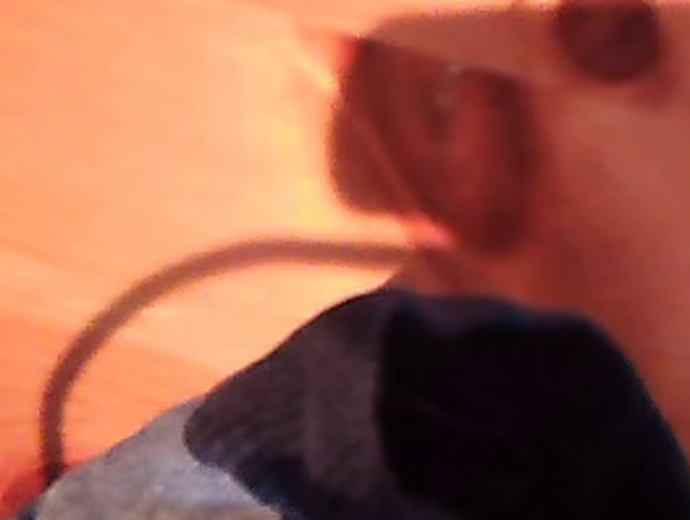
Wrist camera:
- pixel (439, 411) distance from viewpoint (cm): 12.4
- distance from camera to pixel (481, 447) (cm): 12.4
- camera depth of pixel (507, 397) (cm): 12.8
